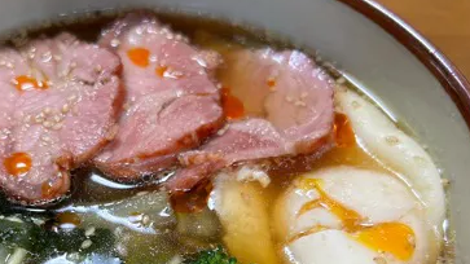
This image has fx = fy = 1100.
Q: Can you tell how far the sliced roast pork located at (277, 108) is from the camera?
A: 30.6 centimetres or so.
